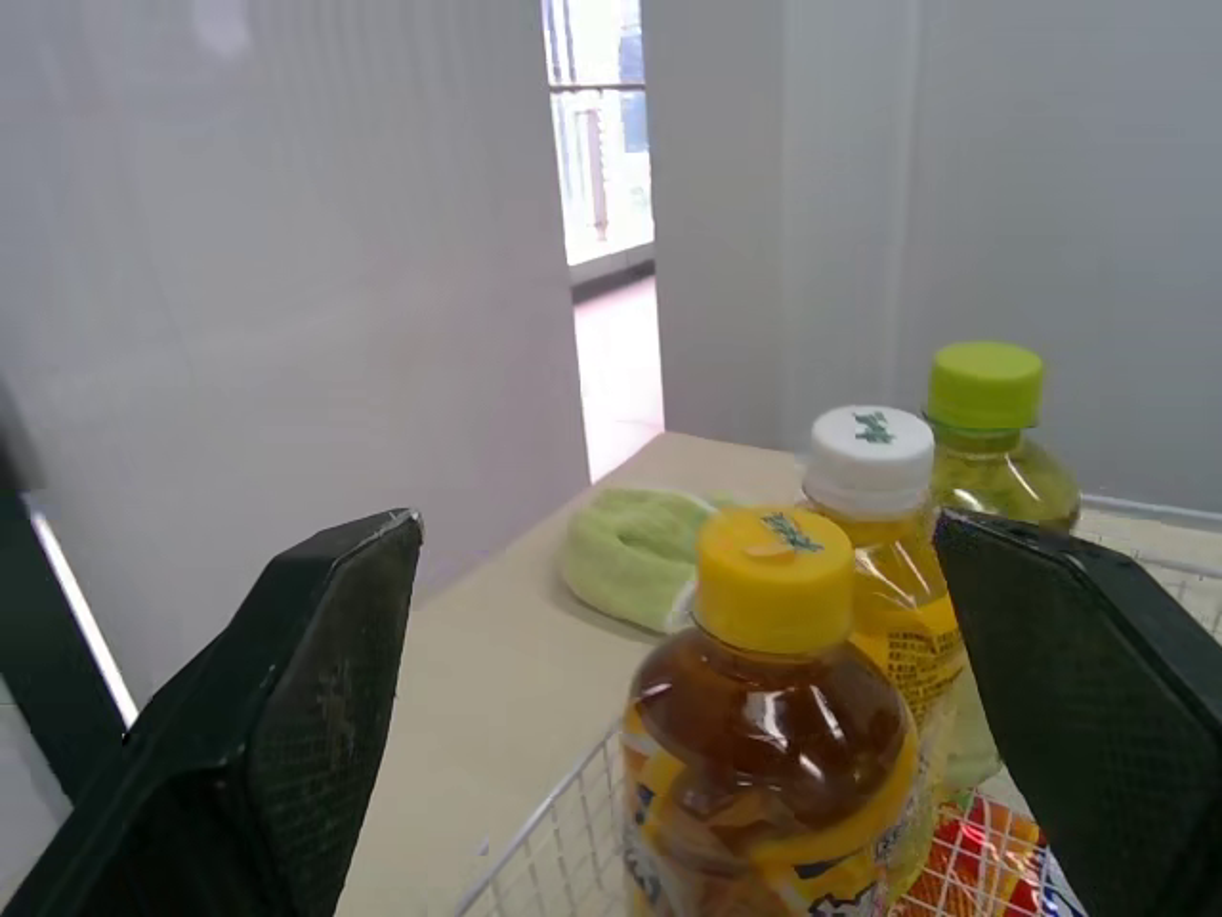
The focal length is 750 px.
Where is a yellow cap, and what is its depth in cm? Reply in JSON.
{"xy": [774, 564], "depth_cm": 12.9}
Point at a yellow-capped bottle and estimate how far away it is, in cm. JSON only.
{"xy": [770, 740], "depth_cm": 13.5}
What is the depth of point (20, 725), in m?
0.538
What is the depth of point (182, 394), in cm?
61.1
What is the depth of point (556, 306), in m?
1.044
